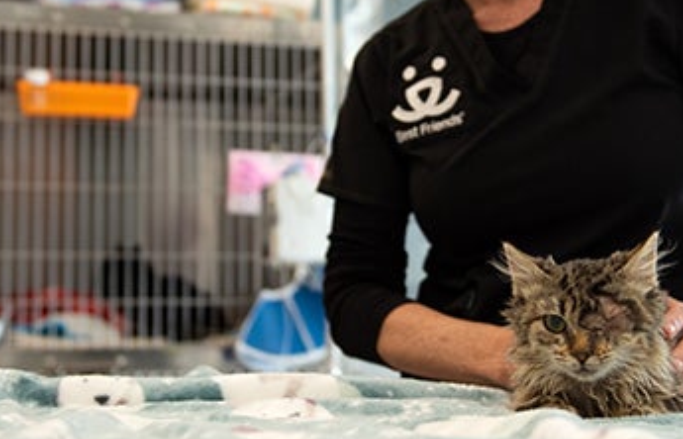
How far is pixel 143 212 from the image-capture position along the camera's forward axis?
273 centimetres

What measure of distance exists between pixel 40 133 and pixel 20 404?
1784 mm

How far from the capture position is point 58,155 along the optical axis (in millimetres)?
2603

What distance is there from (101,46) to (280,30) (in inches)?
15.8

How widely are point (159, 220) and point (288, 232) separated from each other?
58 cm

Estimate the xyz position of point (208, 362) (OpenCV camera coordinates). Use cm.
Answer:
(-28, 30, 233)

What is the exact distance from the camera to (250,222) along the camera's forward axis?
9.01ft

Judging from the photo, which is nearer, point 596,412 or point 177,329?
point 596,412

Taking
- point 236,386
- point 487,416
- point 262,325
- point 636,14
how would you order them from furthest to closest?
point 262,325 > point 636,14 > point 236,386 > point 487,416

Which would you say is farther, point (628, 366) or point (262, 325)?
point (262, 325)

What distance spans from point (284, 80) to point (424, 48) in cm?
129

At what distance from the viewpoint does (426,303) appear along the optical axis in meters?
1.28

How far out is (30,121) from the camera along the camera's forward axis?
2593mm

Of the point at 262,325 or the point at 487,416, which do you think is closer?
the point at 487,416

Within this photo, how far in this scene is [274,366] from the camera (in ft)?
7.52

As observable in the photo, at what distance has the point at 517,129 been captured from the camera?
45.4 inches

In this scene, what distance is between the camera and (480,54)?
121cm

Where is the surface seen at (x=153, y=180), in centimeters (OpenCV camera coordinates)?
(-47, -10, 274)

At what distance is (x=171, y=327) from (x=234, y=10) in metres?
0.72

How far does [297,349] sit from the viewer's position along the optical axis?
2.33 metres

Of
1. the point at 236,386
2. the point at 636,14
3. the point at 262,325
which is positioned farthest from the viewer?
the point at 262,325

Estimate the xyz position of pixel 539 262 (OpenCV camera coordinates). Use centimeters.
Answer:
(18, 4, 98)

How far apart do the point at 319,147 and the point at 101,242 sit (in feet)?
1.92
